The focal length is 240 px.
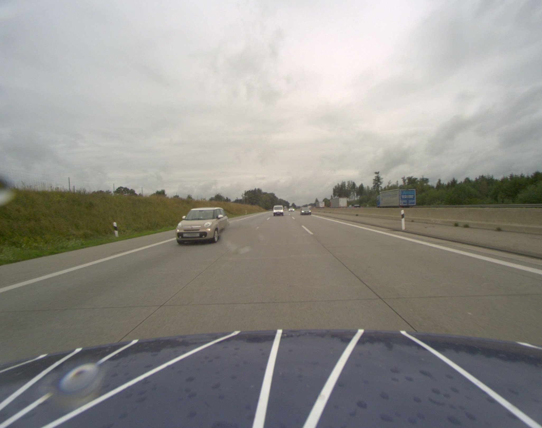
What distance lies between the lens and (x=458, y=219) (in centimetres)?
1153

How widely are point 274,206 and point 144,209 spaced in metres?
23.8

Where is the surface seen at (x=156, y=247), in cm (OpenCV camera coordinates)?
(-528, 151, 1137)

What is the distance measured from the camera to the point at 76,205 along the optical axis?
721 inches

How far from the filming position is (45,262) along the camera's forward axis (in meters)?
8.83

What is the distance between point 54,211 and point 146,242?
7665 millimetres

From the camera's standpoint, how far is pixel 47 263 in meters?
8.70

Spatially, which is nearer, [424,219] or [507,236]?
[507,236]

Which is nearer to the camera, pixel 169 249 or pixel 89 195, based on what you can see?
pixel 169 249

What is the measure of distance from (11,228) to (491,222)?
22.5m

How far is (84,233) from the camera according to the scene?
52.0 feet

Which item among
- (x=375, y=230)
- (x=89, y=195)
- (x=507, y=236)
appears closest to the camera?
(x=507, y=236)

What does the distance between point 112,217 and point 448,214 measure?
2367 centimetres

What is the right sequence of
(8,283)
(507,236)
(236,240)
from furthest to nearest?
(236,240), (507,236), (8,283)

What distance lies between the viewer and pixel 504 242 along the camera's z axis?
26.4 feet

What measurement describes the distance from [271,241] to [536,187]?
58.8 m

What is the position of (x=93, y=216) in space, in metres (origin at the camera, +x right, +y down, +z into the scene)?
(-12.86, 0.18, 18.01)

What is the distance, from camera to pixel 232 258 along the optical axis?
8055 millimetres

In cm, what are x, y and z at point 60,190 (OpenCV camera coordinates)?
(-1594, -178, 1896)

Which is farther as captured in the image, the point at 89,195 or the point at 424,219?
the point at 89,195

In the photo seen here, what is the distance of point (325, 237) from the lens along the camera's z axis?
12346 mm

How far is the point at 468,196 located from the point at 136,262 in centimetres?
7361

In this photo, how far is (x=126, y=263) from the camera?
819 centimetres
